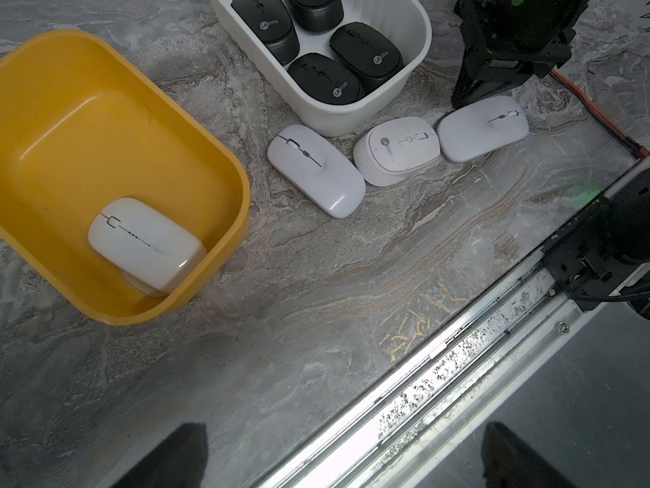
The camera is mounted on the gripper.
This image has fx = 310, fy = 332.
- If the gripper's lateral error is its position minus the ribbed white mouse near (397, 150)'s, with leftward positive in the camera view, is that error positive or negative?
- Positive.
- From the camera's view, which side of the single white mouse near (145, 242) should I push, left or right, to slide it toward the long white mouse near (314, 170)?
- Left.
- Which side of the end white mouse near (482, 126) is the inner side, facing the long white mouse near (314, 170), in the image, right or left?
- Left.
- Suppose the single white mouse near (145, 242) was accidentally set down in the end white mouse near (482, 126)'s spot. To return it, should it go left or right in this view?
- Left.
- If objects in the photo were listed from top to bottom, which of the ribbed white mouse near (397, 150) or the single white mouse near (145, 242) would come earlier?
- The ribbed white mouse.
